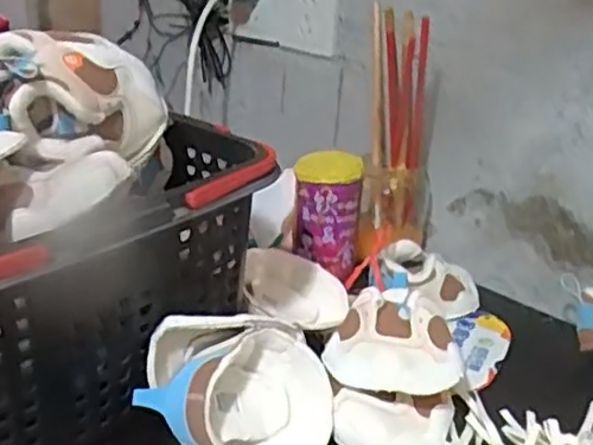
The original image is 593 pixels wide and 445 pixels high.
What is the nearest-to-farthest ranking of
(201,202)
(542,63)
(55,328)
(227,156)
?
(55,328), (201,202), (227,156), (542,63)

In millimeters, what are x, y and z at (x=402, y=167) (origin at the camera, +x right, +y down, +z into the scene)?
(106, -54, 766)

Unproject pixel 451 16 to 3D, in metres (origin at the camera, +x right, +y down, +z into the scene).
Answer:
(0.149, -0.199, 0.751)

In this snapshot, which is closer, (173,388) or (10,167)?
(10,167)

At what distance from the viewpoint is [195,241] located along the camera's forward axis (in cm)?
54.9

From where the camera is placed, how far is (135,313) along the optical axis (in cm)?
51.3

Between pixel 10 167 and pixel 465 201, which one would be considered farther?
pixel 465 201

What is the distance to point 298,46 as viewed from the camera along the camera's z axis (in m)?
0.939

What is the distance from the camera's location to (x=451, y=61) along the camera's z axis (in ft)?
2.479

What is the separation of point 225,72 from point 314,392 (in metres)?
0.602

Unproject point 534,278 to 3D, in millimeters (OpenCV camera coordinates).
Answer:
(237, 56, 766)

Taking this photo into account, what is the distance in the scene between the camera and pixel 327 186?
28.40 inches

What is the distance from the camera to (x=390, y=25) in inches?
27.44

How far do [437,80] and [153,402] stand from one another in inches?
17.14

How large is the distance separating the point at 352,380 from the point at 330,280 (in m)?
0.162

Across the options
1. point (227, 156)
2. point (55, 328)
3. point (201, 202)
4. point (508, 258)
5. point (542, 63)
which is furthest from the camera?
point (508, 258)

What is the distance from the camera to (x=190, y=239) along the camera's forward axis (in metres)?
0.544

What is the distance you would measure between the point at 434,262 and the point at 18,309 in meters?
0.407

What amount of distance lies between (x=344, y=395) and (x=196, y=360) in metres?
0.113

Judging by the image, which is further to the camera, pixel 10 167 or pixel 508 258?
pixel 508 258

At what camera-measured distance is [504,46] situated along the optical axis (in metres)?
0.713

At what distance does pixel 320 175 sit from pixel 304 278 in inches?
3.91

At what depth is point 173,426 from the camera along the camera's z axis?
0.512m
